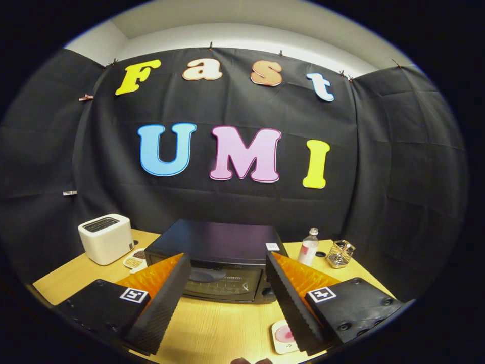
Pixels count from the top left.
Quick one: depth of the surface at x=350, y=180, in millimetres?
990 mm

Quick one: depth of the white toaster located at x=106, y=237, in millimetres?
386 mm

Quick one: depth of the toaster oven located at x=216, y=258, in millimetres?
308 mm

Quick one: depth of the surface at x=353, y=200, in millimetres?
991 mm

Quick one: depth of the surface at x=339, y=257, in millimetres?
509 mm

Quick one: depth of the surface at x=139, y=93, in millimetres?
732 mm

